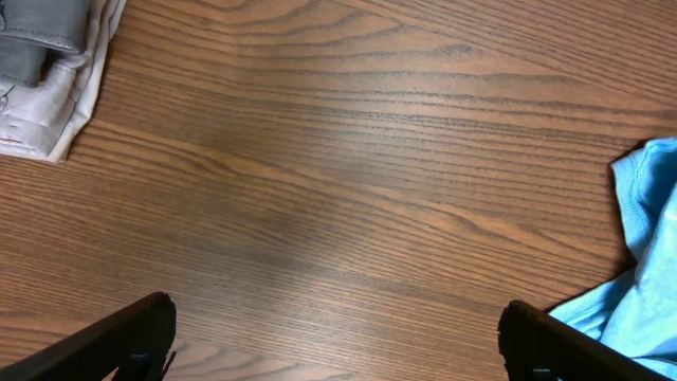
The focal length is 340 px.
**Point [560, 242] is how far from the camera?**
28.6 cm

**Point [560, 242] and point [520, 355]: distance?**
24.5 cm

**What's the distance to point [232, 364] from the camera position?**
28.9 cm

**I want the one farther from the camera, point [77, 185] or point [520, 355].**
point [77, 185]

